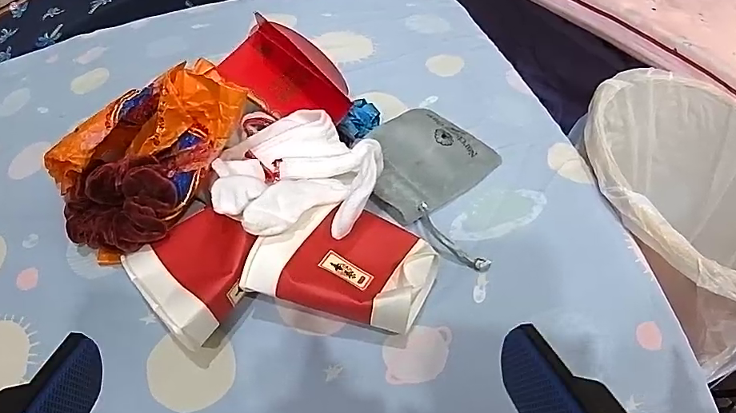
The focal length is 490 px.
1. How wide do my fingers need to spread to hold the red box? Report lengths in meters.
0.056 m
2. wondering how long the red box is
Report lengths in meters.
0.091 m
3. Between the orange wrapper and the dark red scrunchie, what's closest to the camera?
The dark red scrunchie
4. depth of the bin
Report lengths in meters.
0.403 m
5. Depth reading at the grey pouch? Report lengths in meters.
0.327 m
